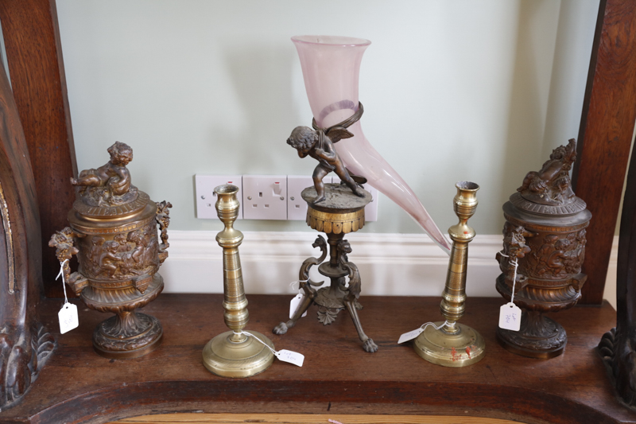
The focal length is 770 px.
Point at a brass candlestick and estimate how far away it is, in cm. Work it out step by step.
Pixel: (234, 305)
Opposite edges: (225, 185), (239, 376)
Span in the image = √((239 − 225)² + (376 − 185)²) = 192 px
True span ≈ 28.5 cm
Depth = focal length × true span / span in the image = 770 × 28.5 / 192 = 114.3 cm
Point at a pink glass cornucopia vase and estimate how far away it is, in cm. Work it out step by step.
Pixel: (339, 105)
Opposite edges: (306, 35), (447, 253)
Span in the image = √((447 − 306)² + (253 − 35)²) = 260 px
True span ≈ 39.0 cm
Depth = focal length × true span / span in the image = 770 × 39.0 / 260 = 115.5 cm
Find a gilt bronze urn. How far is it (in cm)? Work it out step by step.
Pixel: (544, 255)
Opposite edges: (531, 355), (555, 149)
Span in the image = √((555 − 531)² + (355 − 149)²) = 207 px
True span ≈ 30.6 cm
Depth = focal length × true span / span in the image = 770 × 30.6 / 207 = 113.8 cm
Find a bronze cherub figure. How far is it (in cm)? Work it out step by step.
Pixel: (323, 155)
Opposite edges: (305, 126), (359, 196)
Span in the image = √((359 − 305)² + (196 − 126)²) = 88 px
True span ≈ 12.9 cm
Depth = focal length × true span / span in the image = 770 × 12.9 / 88 = 112.9 cm
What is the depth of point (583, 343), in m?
1.223
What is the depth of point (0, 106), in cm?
112.0
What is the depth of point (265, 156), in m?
1.284
